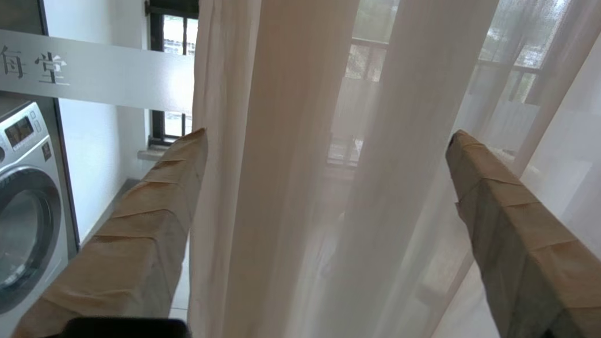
Operator: Not the pixel distance, the real one: how far is the spot at pixel [145, 142] from the spot at pixel [80, 164]?
A: 1.5 ft
B: 1.0 ft
Robot: A
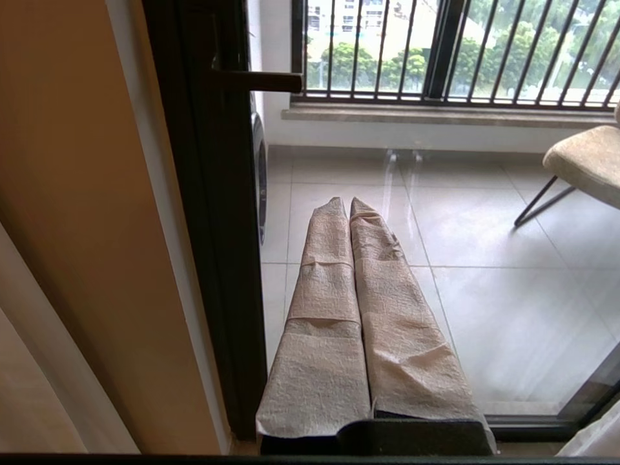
Operator: Not the pixel distance, the real one: how far is the small door handle at [259, 81] from the spot at pixel [236, 272]?
A: 1.2 ft
B: 2.2 ft
C: 0.7 ft
D: 0.4 ft
Robot: A
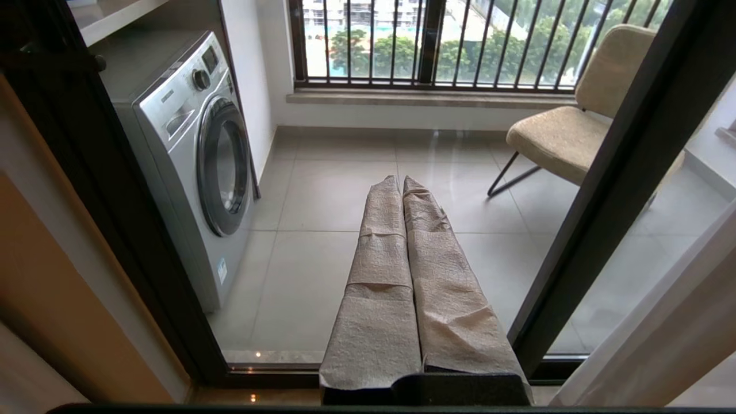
Operator: Not the pixel distance, the real one: how far is the post at [621, 190] from the spot at pixel [174, 275]?
A: 4.4 ft
B: 2.0 ft
C: 3.0 ft
Robot: C
